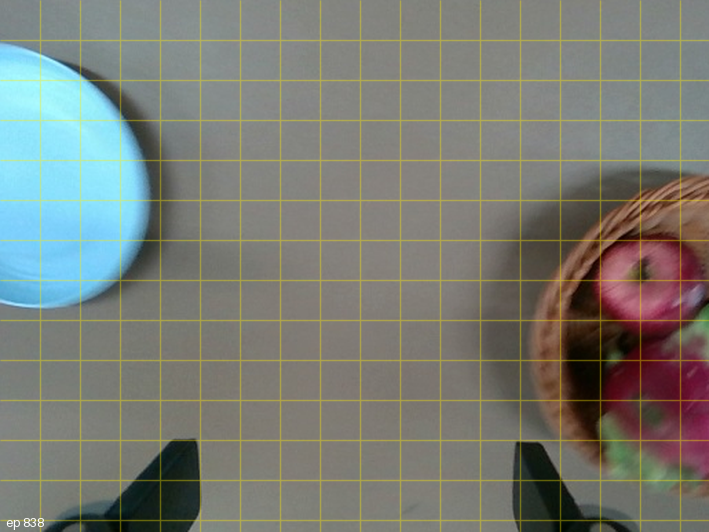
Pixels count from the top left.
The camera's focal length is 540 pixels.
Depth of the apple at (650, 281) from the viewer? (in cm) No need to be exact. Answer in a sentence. Its depth is about 34 centimeters.
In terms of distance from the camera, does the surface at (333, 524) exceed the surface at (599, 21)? yes
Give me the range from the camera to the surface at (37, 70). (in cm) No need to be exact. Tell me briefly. 41 centimeters, roughly.
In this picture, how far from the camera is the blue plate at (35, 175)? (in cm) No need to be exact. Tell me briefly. 44 centimeters.
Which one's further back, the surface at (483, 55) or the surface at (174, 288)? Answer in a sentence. The surface at (174, 288) is the more distant one.
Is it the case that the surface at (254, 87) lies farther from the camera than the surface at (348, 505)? no
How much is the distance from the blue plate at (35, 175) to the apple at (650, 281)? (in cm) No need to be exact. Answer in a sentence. I'd say 47 centimeters.
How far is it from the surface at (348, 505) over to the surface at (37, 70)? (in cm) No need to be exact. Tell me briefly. 44 centimeters
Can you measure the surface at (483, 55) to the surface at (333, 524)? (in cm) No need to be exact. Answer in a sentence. That's roughly 43 centimeters.
